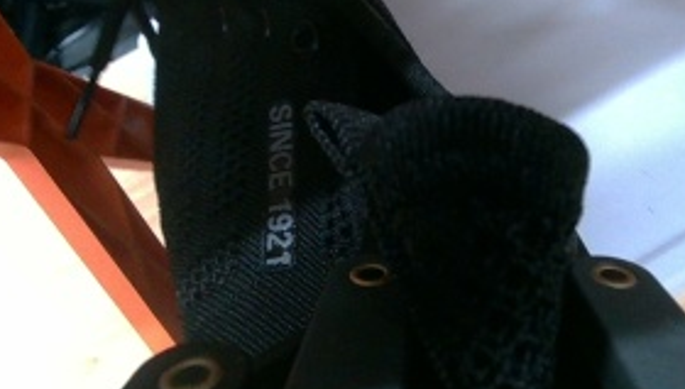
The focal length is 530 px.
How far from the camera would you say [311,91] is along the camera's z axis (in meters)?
0.134

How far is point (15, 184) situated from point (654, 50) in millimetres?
297

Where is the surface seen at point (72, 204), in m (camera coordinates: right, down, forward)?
(-0.067, 0.002, 0.142)

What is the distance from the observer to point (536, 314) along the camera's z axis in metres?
0.066

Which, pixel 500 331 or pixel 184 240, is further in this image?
pixel 184 240

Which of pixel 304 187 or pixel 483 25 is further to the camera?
pixel 483 25

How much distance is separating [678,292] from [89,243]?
0.163 m

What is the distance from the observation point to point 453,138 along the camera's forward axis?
70mm

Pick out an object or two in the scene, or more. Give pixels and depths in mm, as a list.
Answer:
- black shoe (258, 113): 133 mm

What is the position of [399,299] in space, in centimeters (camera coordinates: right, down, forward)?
(0.8, 1.5, 7.6)

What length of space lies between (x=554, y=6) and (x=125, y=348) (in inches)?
8.51

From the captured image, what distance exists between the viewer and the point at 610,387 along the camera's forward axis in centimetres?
6.1

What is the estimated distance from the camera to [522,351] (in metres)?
0.065

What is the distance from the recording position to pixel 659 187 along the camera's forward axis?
158 millimetres

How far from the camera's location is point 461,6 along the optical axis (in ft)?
0.770

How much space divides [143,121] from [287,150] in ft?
0.395

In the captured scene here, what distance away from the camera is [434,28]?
0.233 meters

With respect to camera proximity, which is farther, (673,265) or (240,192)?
(673,265)
